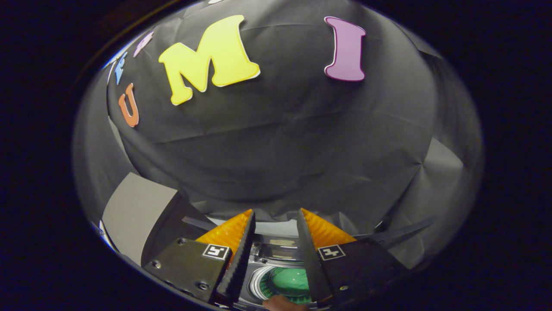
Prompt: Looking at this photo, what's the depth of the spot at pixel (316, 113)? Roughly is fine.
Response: Looking through the camera, the spot at pixel (316, 113) is about 40 centimetres away.

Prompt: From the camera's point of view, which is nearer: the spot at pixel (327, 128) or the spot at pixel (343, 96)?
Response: Of the spot at pixel (327, 128) and the spot at pixel (343, 96), the lower depth value goes to the spot at pixel (343, 96).

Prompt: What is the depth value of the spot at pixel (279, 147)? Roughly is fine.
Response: The camera is separated from the spot at pixel (279, 147) by 50 centimetres.

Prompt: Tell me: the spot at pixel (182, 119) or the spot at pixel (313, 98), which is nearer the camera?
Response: Checking the spot at pixel (182, 119) against the spot at pixel (313, 98), the one with less depth is the spot at pixel (313, 98).

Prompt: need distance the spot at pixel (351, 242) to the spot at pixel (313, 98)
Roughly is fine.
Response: The actual distance between the spot at pixel (351, 242) and the spot at pixel (313, 98) is close to 40 centimetres.

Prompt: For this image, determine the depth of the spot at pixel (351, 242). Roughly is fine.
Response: Along the camera's viewing axis, the spot at pixel (351, 242) is 7 centimetres out.

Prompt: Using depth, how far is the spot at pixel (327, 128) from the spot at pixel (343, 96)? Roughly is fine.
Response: From the spot at pixel (327, 128) to the spot at pixel (343, 96) it is 13 centimetres.

